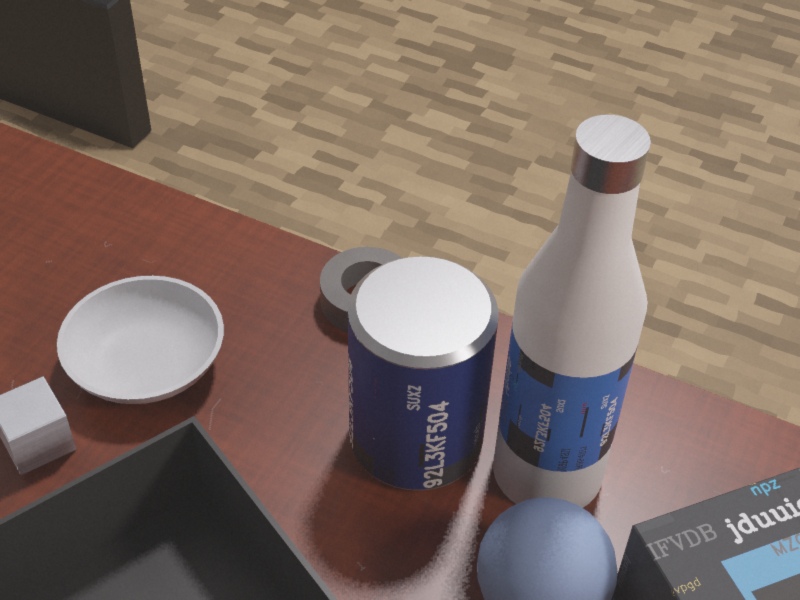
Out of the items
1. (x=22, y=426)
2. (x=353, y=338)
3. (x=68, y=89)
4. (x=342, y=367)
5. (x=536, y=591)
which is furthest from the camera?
(x=68, y=89)

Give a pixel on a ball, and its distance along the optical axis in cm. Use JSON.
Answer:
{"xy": [546, 554], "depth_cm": 53.9}

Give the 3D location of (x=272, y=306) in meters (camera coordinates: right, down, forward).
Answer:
(-0.078, 0.004, 0.726)

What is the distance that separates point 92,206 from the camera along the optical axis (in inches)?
30.85

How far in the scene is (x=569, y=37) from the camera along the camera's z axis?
2105mm

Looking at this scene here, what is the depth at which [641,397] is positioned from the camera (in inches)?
26.94

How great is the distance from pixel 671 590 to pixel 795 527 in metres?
0.070

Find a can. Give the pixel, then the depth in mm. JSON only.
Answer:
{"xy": [419, 371], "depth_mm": 560}

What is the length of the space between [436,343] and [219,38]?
1.624 m

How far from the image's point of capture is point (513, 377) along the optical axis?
1.885ft

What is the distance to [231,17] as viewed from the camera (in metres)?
2.123

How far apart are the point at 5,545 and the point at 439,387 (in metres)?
0.217

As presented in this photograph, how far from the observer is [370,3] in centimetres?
216.4

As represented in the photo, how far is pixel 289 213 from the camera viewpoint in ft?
5.831

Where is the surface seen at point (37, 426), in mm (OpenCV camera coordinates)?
(-190, 66, 621)

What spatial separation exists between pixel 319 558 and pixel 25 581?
145 mm

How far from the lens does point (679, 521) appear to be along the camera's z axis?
0.545m

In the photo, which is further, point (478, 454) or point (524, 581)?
point (478, 454)

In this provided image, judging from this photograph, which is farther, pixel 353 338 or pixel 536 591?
pixel 353 338
